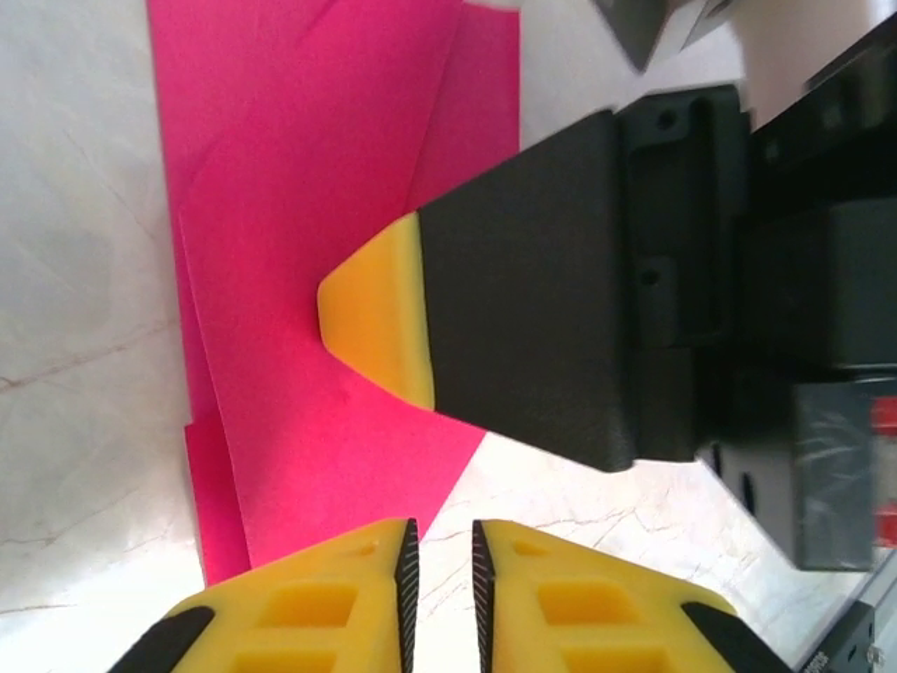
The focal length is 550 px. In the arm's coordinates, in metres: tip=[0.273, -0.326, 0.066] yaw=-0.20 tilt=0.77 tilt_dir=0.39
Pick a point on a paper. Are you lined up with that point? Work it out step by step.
Paper: at (331, 456)
Spot straight below the gripper: (318, 478)
Gap right in the image: about 0.004 m
Gap up in the image: about 0.005 m
Image right, in the arm's axes = (cos(yaw), sin(yaw)) = (cos(-0.20), sin(-0.20)) = (0.980, -0.199)
Image up, in the arm's axes = (-sin(yaw), cos(yaw)) = (0.199, 0.980)
Move = gap right * image right + gap up * image up = 0.004 * (0.980, -0.199) + 0.005 * (0.199, 0.980) = (0.005, 0.004) m
Goal = tip + move = (0.273, -0.326) + (0.005, 0.004) = (0.278, -0.322) m
Distance to move = sqrt(0.005^2 + 0.004^2) = 0.006 m
Lined up (within 0.02 m)? 0.006 < 0.02, so yes
